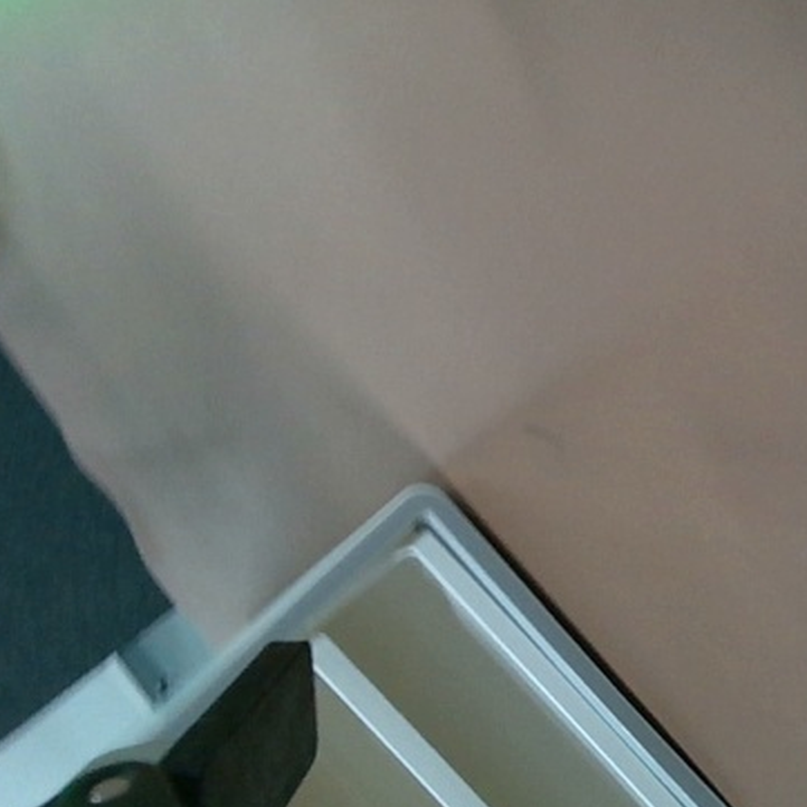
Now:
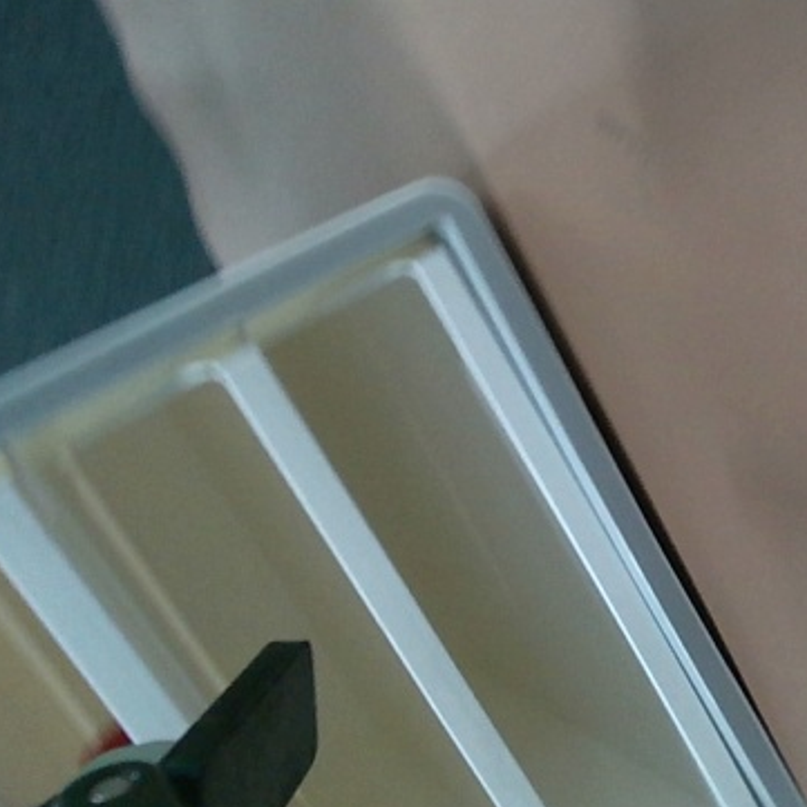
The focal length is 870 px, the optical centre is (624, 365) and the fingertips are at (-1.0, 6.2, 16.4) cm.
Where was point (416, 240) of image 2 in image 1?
[410, 531]
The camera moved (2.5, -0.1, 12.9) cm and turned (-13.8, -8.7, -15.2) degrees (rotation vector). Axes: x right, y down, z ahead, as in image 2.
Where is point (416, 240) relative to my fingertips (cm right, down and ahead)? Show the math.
In image 1: (410, 531)
Lens distortion: small
With the camera's turn undone = (410, 531) rotated by (13.8, 8.7, 15.2) degrees = (539, 278)
Parallax in x = 539 - 416 = 123 px
Pixels from centre = 539 - 624 = -85 px
Depth = (focal length * move right - pixels from centre * move ahead) / parallax = (870 * 2.5 - (-85) * 12.9) / 123 = (2175 - (-1096.5)) / 123 = 3271.5 / 123 = 26.6 cm
Right of the camera = (x - centre x) * depth / focal length = (416 - 624) * 26.6 / 870 = -6.4 cm
Down from the camera = (y - centre y) * depth / focal length = (240 - 365) * 26.6 / 870 = -3.8 cm
From the fingertips = (right, down, depth) - fingertips = (-6.4, -3.8, 26.6) - (-1.0, 6.2, 16.4) = (-5.4, -10.0, 10.2) cm
Between the fingers? no
